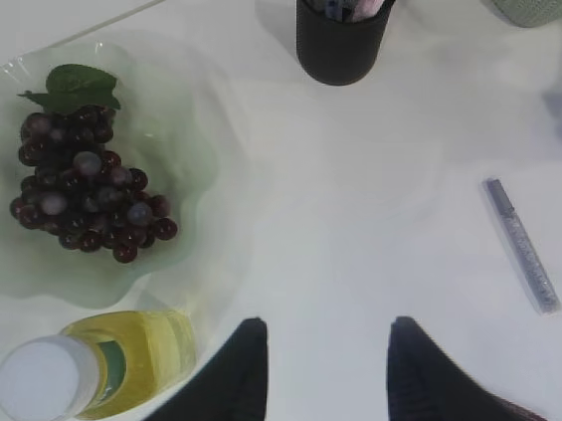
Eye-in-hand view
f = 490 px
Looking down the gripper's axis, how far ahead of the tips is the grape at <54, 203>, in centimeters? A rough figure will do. 24 cm or so.
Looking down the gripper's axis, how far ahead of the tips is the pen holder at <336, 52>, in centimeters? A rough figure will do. 35 cm or so.
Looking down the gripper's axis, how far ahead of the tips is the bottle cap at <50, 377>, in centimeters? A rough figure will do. 8 cm or so.
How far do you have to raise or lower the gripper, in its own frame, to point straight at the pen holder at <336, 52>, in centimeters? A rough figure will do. The gripper should go 6 cm up.
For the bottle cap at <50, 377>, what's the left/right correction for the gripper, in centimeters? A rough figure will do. Roughly 12 cm to the left.
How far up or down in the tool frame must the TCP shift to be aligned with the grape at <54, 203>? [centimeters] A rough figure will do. It's 4 cm down.
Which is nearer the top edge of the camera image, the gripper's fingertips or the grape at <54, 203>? The grape at <54, 203> is closer to the top edge than the gripper's fingertips.
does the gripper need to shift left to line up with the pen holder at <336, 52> no
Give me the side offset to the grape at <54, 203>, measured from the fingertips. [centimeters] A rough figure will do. 20 cm to the left, more or less.
